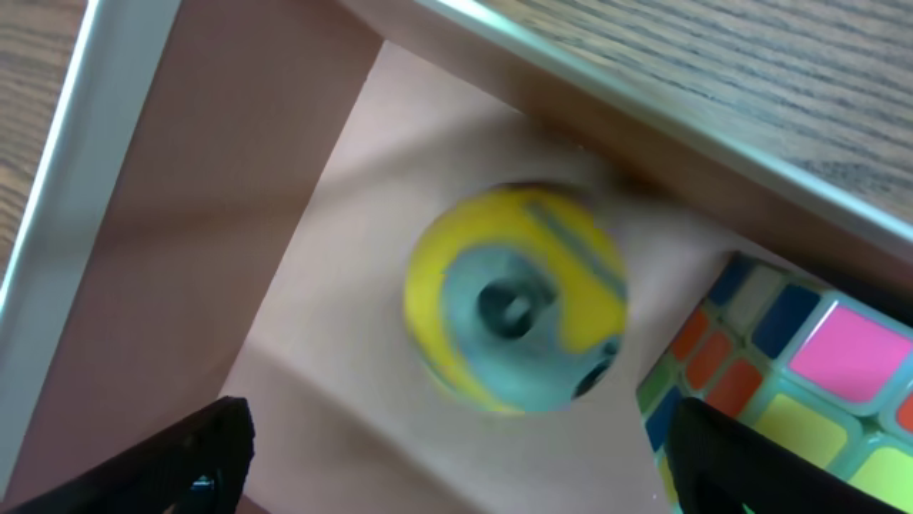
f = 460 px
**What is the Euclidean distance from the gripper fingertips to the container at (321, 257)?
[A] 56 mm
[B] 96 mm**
[B] 96 mm

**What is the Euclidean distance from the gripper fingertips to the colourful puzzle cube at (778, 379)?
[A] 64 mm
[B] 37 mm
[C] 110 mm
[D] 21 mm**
[A] 64 mm

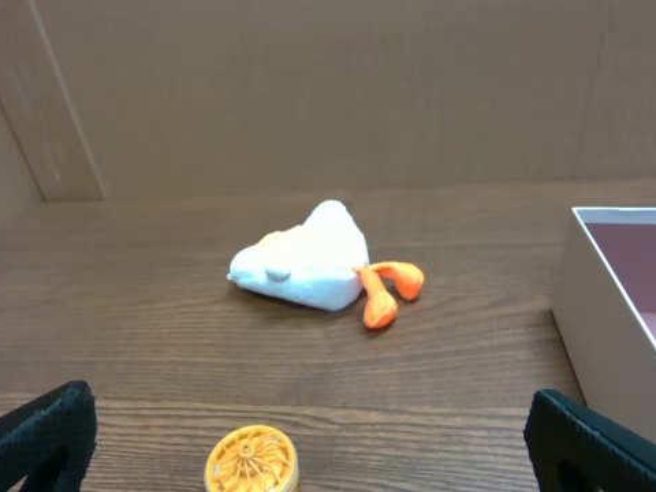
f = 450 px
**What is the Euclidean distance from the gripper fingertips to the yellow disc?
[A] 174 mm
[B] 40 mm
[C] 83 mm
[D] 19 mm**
[A] 174 mm

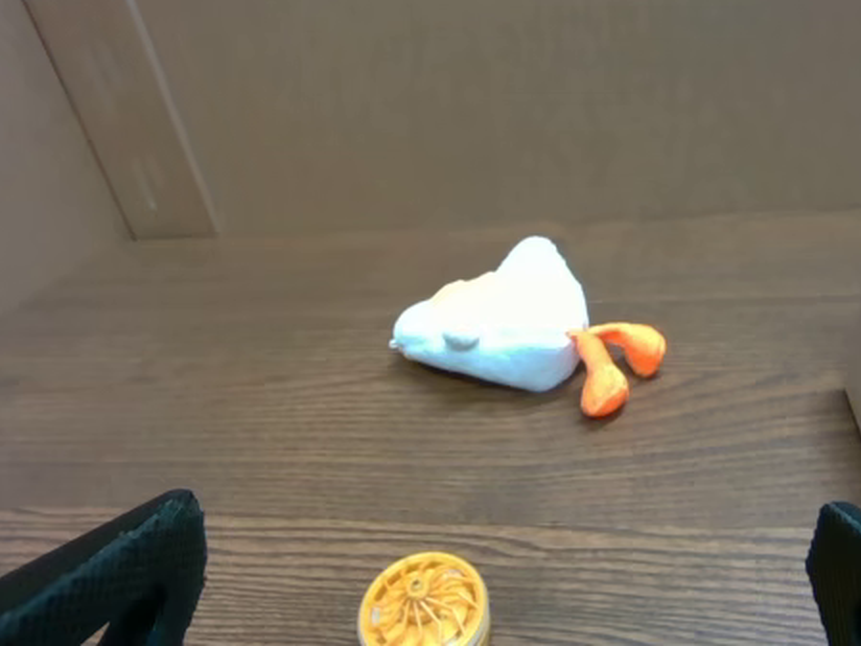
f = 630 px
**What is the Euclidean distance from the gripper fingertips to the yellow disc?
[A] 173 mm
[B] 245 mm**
[A] 173 mm

